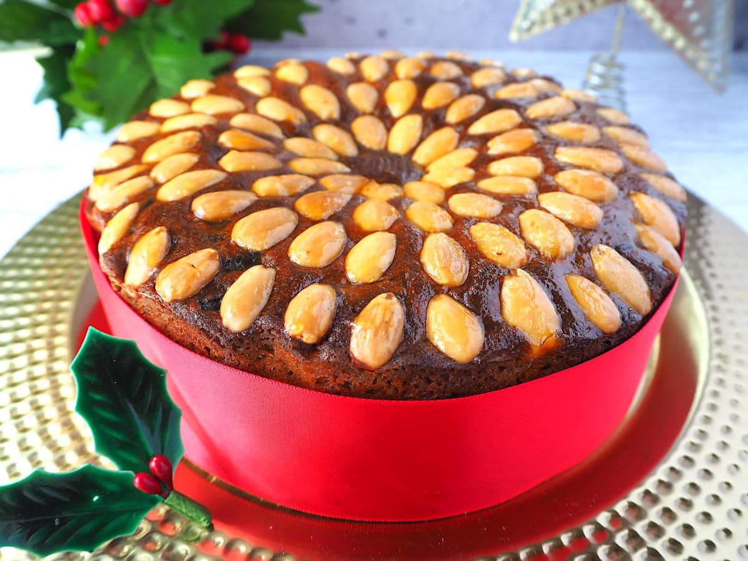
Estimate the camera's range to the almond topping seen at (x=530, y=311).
25.1 cm

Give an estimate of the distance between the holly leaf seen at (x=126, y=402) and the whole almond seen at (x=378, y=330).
6.6 cm

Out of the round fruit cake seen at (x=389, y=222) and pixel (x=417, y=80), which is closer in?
the round fruit cake seen at (x=389, y=222)

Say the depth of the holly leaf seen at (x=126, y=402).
25.0 cm

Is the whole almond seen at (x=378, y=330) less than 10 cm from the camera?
no

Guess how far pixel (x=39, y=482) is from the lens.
23.6 cm

